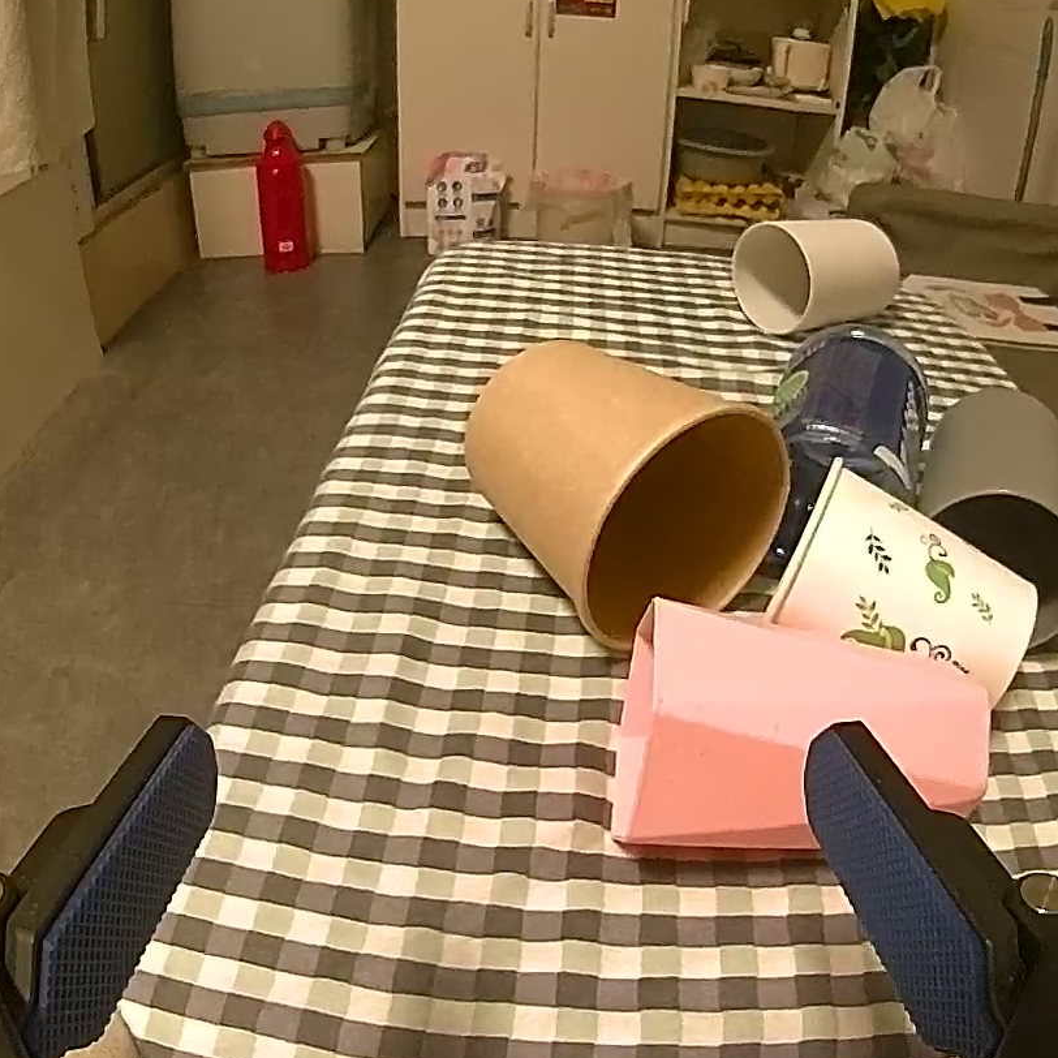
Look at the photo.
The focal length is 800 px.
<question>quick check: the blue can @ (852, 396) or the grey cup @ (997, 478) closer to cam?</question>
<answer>The grey cup, by the look of it.</answer>
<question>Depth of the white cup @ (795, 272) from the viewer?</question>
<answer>0.477 meters.</answer>
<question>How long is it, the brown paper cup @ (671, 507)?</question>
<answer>Around 0.113 meters, longest side.</answer>
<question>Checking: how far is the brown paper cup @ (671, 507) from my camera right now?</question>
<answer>I'd say 0.297 meters.</answer>
